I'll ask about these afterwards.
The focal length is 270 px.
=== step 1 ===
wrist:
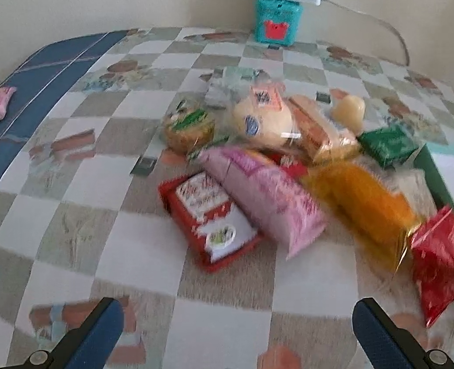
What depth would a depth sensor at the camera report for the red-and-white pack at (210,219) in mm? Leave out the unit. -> 183
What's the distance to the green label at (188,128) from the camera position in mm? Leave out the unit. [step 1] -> 250
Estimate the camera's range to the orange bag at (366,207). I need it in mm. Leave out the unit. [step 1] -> 186
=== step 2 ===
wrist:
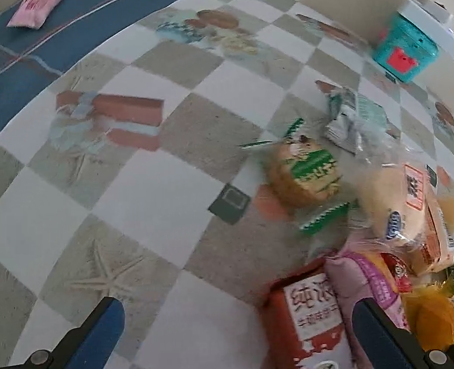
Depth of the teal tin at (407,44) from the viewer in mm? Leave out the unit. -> 283
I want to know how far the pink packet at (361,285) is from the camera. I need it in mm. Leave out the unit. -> 124
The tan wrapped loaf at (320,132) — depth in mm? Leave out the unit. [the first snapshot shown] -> 243
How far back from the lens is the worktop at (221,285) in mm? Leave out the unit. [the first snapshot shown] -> 178
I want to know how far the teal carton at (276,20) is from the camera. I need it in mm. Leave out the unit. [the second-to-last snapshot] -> 407
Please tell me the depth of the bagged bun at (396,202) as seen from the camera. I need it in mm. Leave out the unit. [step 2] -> 150
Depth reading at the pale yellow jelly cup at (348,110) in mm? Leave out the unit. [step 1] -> 279
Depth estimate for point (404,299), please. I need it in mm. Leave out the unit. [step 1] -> 168
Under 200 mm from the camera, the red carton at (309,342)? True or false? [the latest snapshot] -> True
